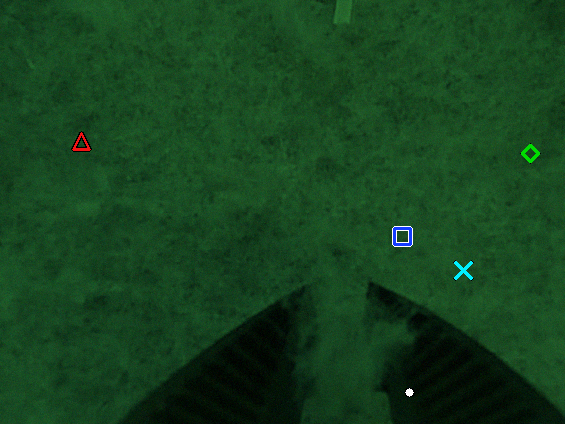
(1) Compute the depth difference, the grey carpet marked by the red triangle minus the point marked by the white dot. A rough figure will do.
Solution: 46 millimetres
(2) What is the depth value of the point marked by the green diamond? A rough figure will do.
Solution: 124 millimetres
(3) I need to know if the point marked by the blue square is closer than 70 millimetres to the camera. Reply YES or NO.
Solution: NO
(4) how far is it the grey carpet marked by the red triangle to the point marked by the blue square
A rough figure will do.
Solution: 69 millimetres
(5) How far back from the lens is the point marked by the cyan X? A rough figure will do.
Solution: 127 millimetres
